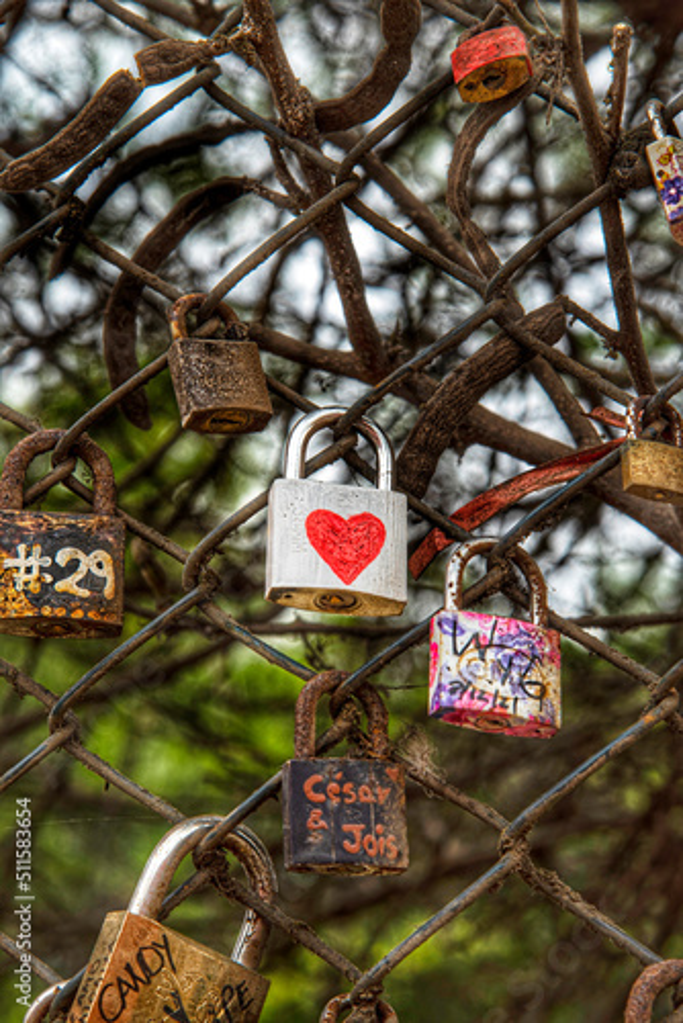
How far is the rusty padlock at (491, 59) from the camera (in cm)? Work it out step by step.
Endpoints: (451, 64), (531, 64)
Actual size ~ 2.4 cm
Size in the image = 531 - 451 = 80 px
Focal length ~ 2250 px
Distance = focal length * actual size / size in the image = 2250 * 2.4 / 80 = 67.5 cm
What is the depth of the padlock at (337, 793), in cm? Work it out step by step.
Endpoints: (343, 672), (342, 874)
Actual size ~ 5.7 cm
Size in the image = sqrt((343 - 342)**2 + (874 - 672)**2) = 202 px
Distance = focal length * actual size / size in the image = 2250 * 5.7 / 202 = 63.5 cm
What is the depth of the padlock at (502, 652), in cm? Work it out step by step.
Endpoints: (494, 537), (494, 733)
Actual size ~ 5.6 cm
Size in the image = 733 - 537 = 196 px
Distance = focal length * actual size / size in the image = 2250 * 5.6 / 196 = 64.3 cm
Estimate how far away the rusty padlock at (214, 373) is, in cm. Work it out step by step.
Endpoints: (199, 293), (231, 435)
Actual size ~ 4.3 cm
Size in the image = sqrt((231 - 199)**2 + (435 - 293)**2) = 146 px
Distance = focal length * actual size / size in the image = 2250 * 4.3 / 146 = 66.3 cm
